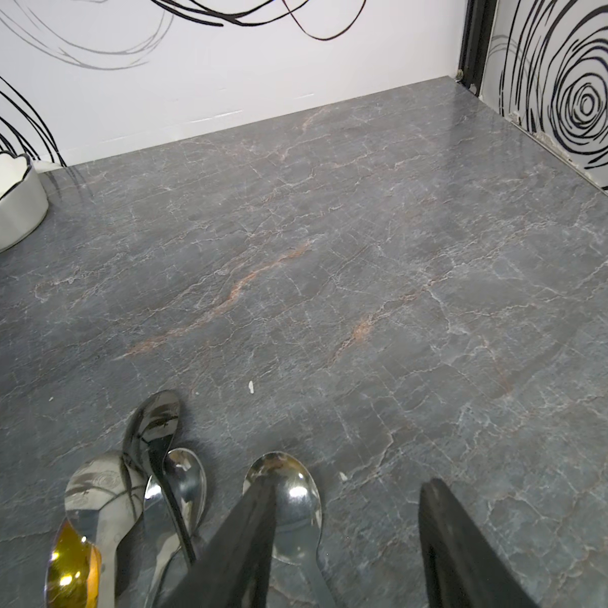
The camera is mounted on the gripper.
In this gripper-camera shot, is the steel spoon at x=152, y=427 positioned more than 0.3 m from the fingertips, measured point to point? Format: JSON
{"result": false}
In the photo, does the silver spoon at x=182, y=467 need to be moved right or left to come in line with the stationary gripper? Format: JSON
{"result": "right"}
